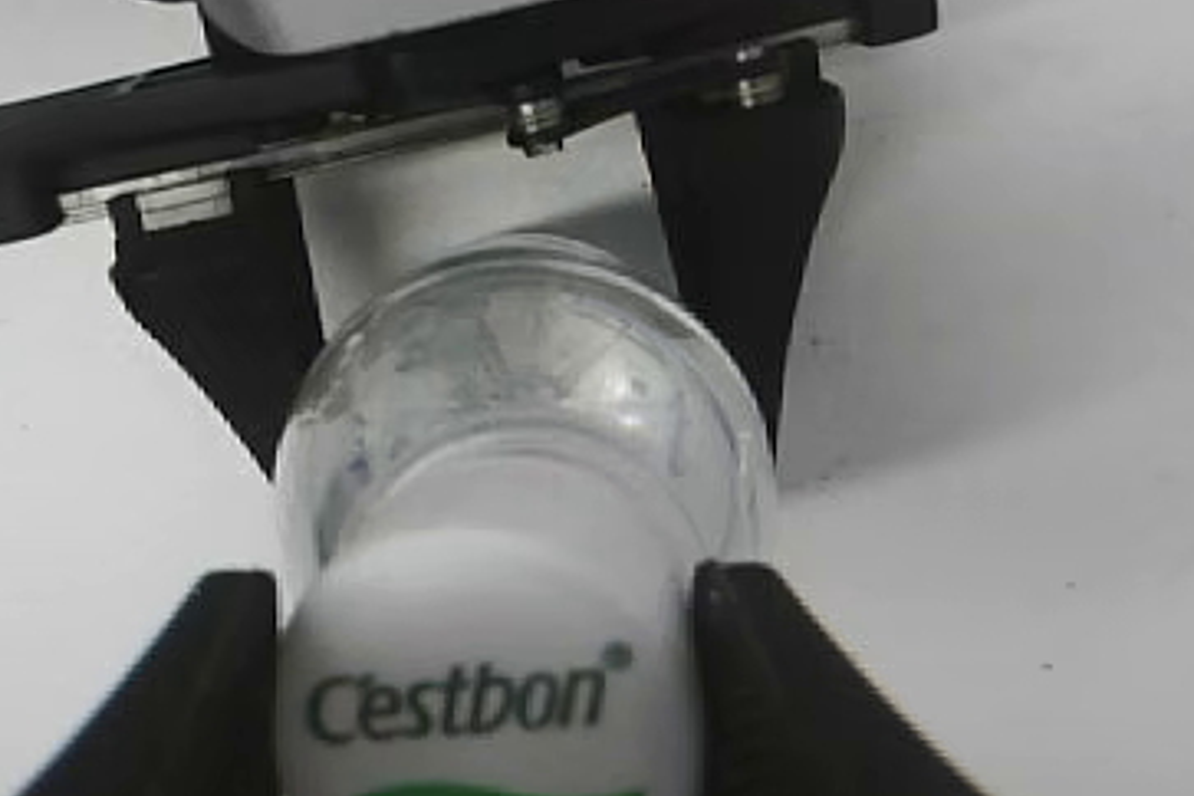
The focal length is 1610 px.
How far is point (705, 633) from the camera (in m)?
0.110
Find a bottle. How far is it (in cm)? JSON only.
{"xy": [518, 448], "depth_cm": 12.1}
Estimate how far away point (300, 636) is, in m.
0.110
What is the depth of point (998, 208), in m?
0.279
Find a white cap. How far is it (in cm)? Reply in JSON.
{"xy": [488, 735], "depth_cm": 10.6}
